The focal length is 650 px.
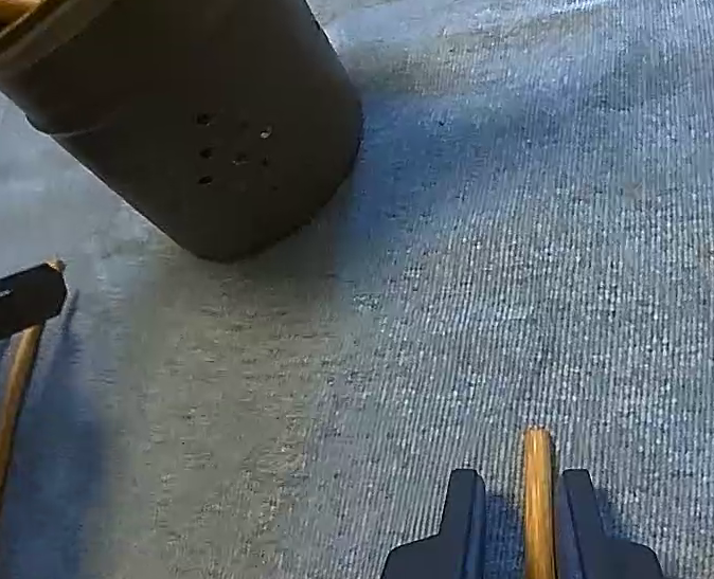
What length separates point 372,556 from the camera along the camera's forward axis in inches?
5.16

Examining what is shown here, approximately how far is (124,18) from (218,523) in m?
0.116

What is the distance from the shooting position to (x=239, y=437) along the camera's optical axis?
160 mm

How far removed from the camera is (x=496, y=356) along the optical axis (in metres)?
0.139

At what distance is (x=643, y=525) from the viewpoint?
10.9cm

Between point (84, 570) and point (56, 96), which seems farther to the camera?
point (84, 570)

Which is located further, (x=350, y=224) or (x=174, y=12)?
(x=350, y=224)

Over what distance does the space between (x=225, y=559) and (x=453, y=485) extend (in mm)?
68

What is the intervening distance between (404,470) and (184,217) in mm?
87

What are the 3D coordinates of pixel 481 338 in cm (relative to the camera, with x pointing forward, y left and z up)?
(14.2, -2.8, -1.1)

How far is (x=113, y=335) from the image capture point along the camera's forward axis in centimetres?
20.0

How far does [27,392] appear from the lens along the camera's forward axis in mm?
212

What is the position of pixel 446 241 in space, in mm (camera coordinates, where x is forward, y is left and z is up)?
(159, -22, 12)

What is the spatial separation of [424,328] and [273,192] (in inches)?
2.19

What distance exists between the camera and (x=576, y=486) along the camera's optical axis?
107 millimetres

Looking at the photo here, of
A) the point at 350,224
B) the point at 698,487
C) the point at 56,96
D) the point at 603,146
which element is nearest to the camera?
the point at 698,487

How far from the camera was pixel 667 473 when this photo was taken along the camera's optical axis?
0.364ft

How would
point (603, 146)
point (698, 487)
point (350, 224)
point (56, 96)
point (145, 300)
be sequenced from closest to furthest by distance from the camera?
point (698, 487)
point (56, 96)
point (603, 146)
point (350, 224)
point (145, 300)

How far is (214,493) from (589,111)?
0.137 metres

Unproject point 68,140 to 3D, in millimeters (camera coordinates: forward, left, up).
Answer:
(142, 70, 35)

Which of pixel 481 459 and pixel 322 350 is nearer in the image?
pixel 481 459

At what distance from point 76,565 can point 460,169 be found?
15.8 cm

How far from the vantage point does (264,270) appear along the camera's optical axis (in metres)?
0.181
